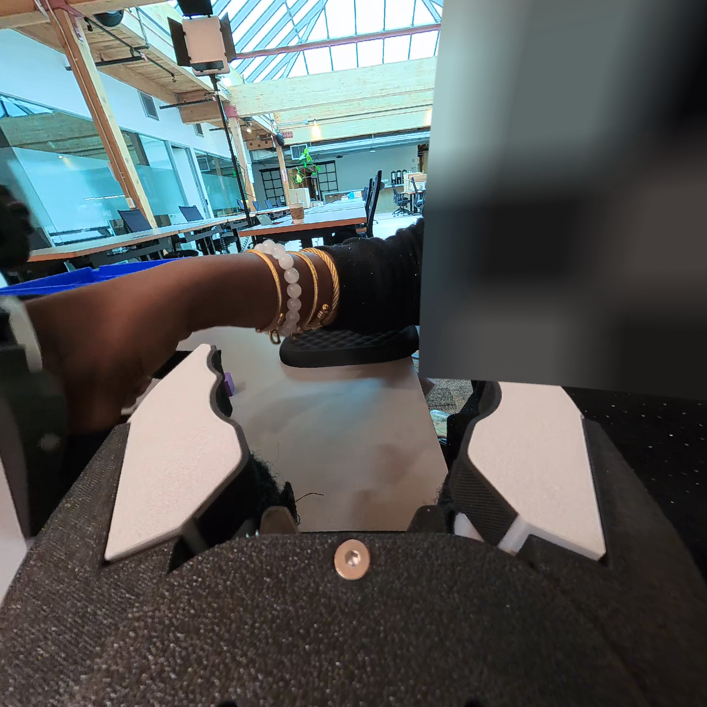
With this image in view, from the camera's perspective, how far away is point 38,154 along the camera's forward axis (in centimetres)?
409.9

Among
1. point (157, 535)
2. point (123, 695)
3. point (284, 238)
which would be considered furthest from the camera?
point (284, 238)

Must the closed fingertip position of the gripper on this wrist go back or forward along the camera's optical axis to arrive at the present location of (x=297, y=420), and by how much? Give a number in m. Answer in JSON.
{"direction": "forward", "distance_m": 0.135}

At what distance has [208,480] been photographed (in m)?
0.067

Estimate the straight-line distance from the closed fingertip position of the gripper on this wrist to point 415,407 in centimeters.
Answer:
15.6

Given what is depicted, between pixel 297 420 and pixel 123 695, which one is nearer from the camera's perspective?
pixel 123 695

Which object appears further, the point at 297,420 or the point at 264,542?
the point at 297,420

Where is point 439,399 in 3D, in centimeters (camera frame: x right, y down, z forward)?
(40.4, 21.6, 138.9)

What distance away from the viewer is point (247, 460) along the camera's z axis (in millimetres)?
72

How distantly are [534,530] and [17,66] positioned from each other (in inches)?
267.13

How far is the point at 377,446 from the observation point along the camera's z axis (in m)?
0.239

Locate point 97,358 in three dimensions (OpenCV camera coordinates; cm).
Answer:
(-11.9, 0.2, 13.8)

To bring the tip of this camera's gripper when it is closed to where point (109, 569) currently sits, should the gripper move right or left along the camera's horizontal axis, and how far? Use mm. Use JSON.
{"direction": "left", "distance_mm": 43}

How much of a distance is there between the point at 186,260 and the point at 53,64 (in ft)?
22.917

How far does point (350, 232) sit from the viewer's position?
1.930m

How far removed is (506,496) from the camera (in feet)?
0.205

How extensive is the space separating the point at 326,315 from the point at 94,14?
5680 mm

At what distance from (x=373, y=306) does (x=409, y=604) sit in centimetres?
24.8

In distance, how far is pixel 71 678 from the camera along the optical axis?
0.041 metres

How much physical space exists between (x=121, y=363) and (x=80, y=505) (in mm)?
103

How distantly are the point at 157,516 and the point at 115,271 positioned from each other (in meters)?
0.767

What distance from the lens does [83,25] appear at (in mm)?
3753

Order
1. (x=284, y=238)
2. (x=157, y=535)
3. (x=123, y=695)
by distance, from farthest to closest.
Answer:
(x=284, y=238) → (x=157, y=535) → (x=123, y=695)

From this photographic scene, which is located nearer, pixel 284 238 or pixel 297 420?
pixel 297 420

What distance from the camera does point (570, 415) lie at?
8.2 cm

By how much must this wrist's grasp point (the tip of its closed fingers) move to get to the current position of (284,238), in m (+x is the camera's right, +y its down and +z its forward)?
(-0.425, -0.704, 1.693)

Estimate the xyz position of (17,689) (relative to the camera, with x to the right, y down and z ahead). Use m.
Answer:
(-0.046, 0.046, 0.041)
